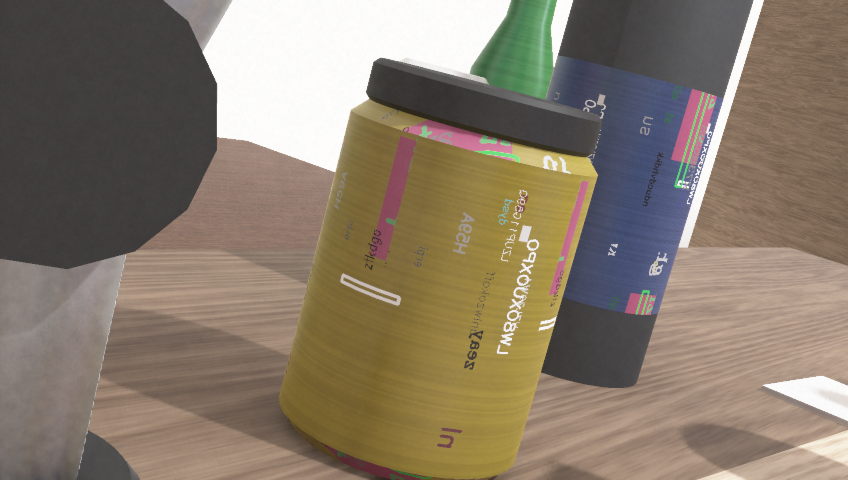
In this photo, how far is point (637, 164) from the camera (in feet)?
1.736

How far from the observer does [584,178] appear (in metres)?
0.360

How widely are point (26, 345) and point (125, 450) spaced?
0.137 m

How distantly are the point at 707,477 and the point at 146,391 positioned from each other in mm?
231

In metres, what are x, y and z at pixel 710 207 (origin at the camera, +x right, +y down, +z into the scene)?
(1.506, -0.171, 5.724)

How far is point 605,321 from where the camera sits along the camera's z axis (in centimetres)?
54.4

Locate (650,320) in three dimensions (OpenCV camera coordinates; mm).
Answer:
(117, 42, 562)

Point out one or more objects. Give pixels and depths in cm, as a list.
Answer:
- jar [438,275]: 34.6 cm

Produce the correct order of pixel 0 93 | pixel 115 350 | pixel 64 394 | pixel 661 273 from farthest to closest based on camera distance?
pixel 661 273 → pixel 115 350 → pixel 64 394 → pixel 0 93

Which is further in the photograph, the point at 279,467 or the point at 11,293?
the point at 279,467

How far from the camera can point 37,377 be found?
0.207 meters

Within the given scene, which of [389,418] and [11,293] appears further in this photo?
[389,418]

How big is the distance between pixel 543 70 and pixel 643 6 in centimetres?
21.1

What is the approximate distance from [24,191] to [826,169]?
17.017 ft

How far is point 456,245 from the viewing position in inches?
13.56

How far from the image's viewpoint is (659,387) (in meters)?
0.583

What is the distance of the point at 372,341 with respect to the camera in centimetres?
35.4

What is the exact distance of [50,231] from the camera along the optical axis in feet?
0.628
